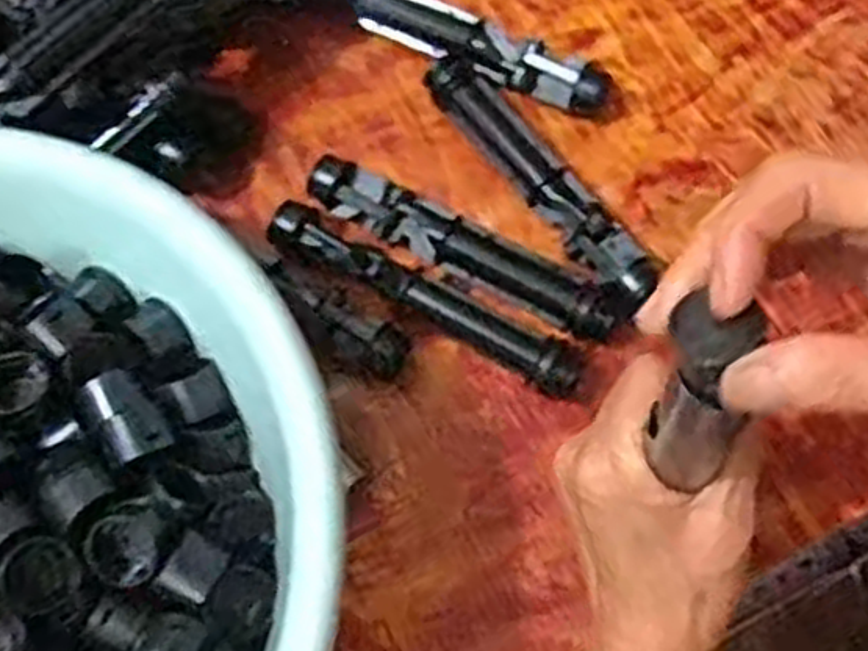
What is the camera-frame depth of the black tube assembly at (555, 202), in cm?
48.9
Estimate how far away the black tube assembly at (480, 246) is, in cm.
47.5
